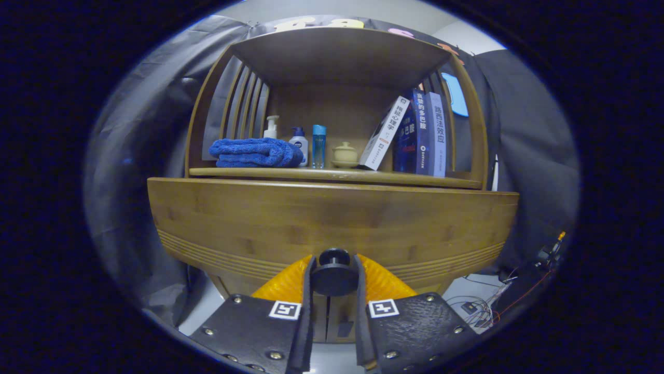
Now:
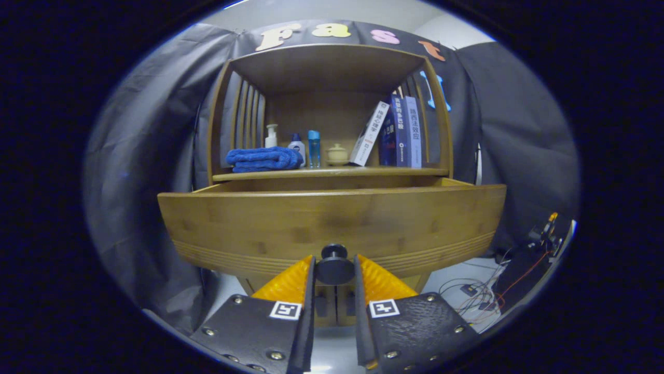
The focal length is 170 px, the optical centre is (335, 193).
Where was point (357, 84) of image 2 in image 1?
[374, 78]
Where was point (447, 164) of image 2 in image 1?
[480, 175]
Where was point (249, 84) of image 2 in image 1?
[251, 71]
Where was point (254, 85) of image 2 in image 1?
[257, 73]
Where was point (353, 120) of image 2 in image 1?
[366, 118]
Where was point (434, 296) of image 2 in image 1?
on the gripper
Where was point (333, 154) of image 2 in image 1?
[340, 153]
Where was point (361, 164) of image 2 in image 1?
[373, 168]
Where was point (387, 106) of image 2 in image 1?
[407, 101]
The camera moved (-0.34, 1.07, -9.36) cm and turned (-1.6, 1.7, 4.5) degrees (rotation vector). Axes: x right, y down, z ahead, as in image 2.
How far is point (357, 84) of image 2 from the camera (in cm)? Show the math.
In image 1: (374, 78)
Lens distortion: too large to triangulate
Depth ~ 52.1 cm
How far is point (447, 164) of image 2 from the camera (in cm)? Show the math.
In image 1: (480, 175)
Lens distortion: too large to triangulate
Depth ~ 32.2 cm
